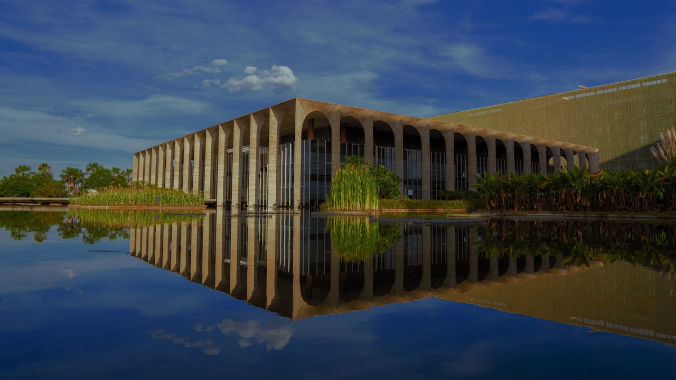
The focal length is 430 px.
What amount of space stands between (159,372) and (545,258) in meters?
5.76

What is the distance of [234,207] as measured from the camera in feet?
133

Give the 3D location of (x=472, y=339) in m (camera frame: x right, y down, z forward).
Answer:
(0.81, 0.91, 2.62)

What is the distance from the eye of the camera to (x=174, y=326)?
112 inches

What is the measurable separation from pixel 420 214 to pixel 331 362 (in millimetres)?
27051

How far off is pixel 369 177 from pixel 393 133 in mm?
25391

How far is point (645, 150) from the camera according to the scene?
2393 inches

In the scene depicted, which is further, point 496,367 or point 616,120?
point 616,120

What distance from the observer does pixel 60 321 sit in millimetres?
2895

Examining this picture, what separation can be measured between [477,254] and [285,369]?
5.38m

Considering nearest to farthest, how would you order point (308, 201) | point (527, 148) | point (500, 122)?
point (308, 201) → point (527, 148) → point (500, 122)

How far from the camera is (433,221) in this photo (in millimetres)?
17859

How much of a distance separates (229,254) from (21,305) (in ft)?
11.8

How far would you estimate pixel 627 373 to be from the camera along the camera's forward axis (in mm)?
2080

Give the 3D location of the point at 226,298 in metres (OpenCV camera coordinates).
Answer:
(-0.97, 0.95, 3.76)

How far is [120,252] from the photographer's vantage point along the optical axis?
6926 millimetres

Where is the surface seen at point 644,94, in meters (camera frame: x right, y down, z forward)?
(42.82, -13.41, 60.53)

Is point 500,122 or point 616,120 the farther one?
point 500,122

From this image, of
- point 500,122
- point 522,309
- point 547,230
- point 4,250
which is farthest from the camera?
point 500,122

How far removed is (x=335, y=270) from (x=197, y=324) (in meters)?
2.56

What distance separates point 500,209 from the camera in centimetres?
2484

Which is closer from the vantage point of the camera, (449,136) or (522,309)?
(522,309)

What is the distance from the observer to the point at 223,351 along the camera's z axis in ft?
7.76
